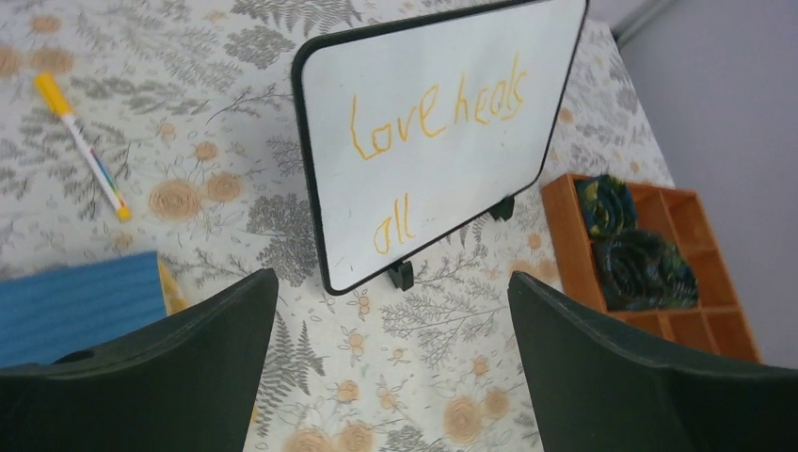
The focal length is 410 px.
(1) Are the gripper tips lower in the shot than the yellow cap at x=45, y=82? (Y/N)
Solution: Y.
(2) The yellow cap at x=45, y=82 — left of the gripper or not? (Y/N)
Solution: Y.
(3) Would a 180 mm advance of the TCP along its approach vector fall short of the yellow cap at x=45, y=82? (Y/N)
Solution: Y.
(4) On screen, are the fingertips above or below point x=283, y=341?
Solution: Above.
